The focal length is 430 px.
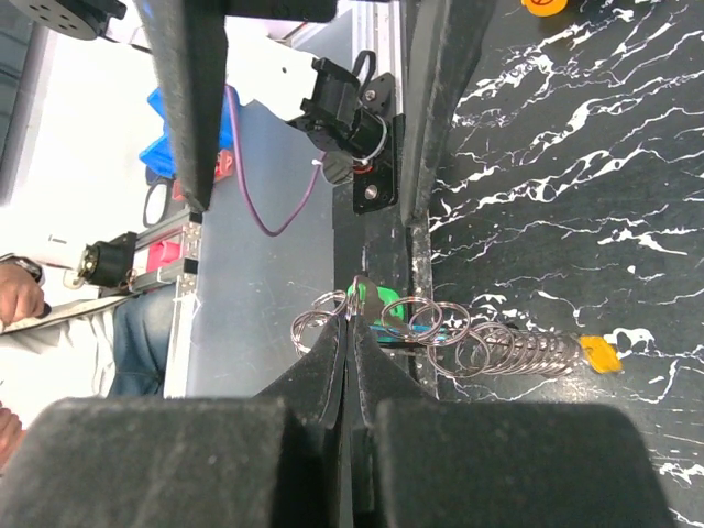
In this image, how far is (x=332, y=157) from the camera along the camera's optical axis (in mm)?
646

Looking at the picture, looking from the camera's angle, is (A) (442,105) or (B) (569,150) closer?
(A) (442,105)

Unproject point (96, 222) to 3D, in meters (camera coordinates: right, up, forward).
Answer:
(-1.312, 0.233, 2.189)

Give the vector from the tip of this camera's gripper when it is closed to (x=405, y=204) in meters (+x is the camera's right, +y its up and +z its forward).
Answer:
(0.017, 0.038, -0.026)

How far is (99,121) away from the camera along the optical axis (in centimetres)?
221.8

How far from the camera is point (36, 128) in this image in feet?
6.610

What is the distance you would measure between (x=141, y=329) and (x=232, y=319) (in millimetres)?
337

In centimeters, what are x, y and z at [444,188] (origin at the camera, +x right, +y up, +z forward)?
(10.9, 9.4, 50.8)

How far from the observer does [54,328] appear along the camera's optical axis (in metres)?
0.974

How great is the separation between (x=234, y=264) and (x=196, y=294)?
133 millimetres

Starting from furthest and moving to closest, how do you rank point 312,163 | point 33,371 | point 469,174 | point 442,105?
1. point 33,371
2. point 312,163
3. point 469,174
4. point 442,105

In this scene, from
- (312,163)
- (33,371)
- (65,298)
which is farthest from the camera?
(65,298)

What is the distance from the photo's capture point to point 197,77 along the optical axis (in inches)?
4.31

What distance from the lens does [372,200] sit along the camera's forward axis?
0.577m

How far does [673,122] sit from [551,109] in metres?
0.110

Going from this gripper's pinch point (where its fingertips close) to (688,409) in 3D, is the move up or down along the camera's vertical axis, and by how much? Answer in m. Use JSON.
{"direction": "down", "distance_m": 0.087}

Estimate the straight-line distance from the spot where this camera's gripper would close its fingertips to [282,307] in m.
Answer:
0.529

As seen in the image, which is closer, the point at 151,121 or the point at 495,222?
the point at 495,222

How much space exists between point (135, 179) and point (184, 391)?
6.282ft

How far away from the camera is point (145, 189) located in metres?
2.402

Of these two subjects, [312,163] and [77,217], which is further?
[77,217]

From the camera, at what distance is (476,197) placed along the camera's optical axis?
18.77 inches

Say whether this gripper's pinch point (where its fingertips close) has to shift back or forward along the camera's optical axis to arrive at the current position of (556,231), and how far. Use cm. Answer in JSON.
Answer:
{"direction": "forward", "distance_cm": 26.3}

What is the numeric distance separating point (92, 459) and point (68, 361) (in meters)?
1.124

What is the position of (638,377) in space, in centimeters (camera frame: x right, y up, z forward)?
(23.1, -8.9, 34.5)

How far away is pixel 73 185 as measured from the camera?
6.944 feet

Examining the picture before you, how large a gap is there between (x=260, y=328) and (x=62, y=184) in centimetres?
194.7
